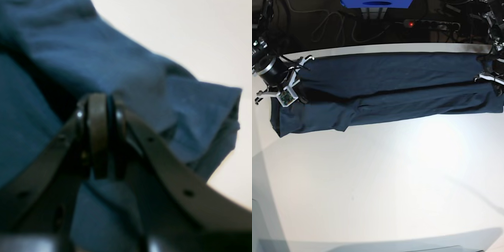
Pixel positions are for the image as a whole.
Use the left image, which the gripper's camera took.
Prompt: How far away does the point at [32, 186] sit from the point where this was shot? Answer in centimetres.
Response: 5.8 cm

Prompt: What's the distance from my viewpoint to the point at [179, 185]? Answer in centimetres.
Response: 6.2 cm

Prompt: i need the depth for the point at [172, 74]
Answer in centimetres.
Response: 20.5 cm

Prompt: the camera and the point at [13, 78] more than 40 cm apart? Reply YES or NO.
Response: NO

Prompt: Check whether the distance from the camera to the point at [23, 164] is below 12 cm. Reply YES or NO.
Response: NO

